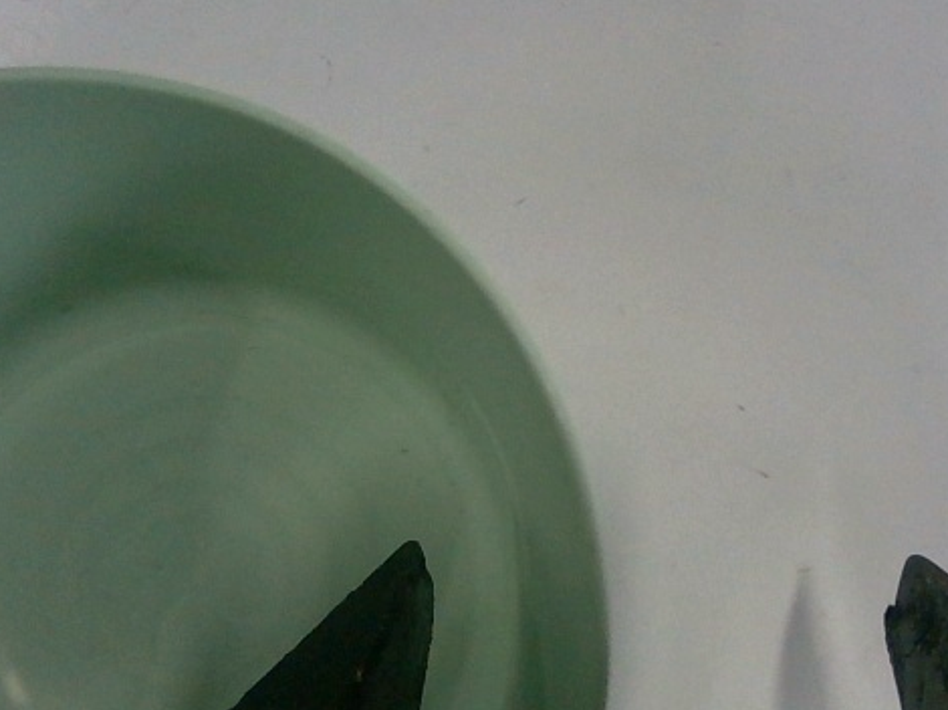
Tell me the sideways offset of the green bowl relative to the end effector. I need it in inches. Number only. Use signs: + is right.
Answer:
-2.6
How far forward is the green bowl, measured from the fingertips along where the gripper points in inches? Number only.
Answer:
1.2
